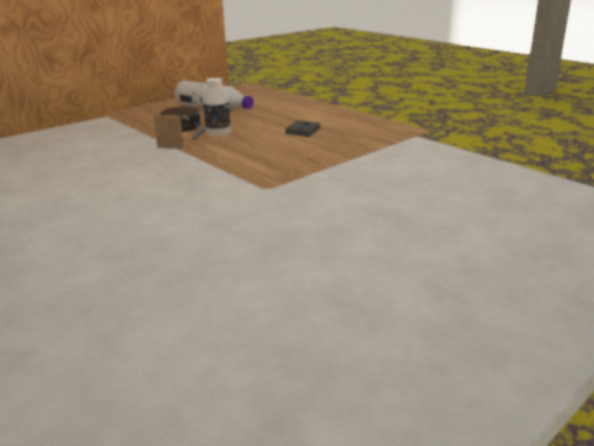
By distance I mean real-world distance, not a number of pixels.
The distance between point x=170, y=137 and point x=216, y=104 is 119 millimeters.
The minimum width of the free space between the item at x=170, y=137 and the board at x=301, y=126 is 212 millimeters.
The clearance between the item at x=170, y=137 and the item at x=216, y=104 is 84 millimeters.
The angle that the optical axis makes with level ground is 27°.
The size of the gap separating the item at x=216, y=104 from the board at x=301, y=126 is 118 millimeters.
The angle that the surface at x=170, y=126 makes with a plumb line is 1°.
